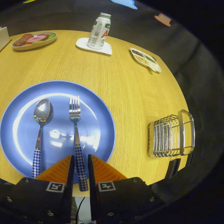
Please tell me the depth of the fork at x=76, y=130 as seen from the camera. (Unit: cm) A rough figure will do. Digits only.

17

Please tell me the depth of the plate at x=17, y=130 as seen from the camera. (Unit: cm) A rough figure will do. Digits only.

12

Please tell me the depth of the counter at x=123, y=81 as seen from the camera. (Unit: cm) A rough figure will do. Digits only.

29

Please tell me the depth of the point at x=37, y=148 as seen from the camera. (Unit: cm) A rough figure will do. Digits only.

12

Please tell me the depth of the point at x=7, y=76 as seen from the camera. (Unit: cm) A rough figure will do. Digits only.

15

